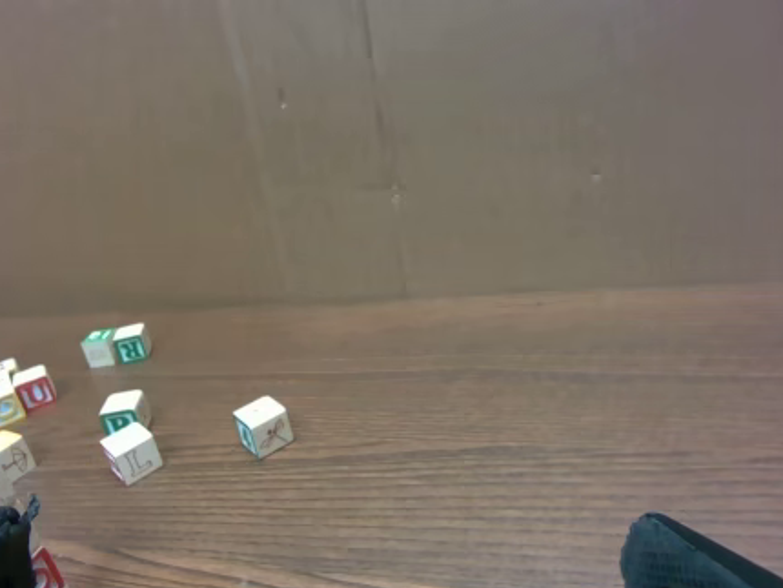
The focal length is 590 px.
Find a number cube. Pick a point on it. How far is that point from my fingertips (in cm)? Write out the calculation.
Where the fingertips would meet: pixel (341, 542), depth ≈ 9.5 cm
Number cube: pixel (126, 408), depth ≈ 47.6 cm
Forward = object depth − fingertip depth = 47.6 − 9.5 = 38.1 cm
Right of the fingertips ≈ -17.4 cm
Down from the fingertips ≈ 3.3 cm
Distance = √(forward² + right² + down²) = √(38.1² + (-17.4)² + 3.3²) = 42.0 cm
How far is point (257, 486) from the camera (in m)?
0.405
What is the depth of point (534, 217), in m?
0.572
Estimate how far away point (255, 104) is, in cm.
60.8
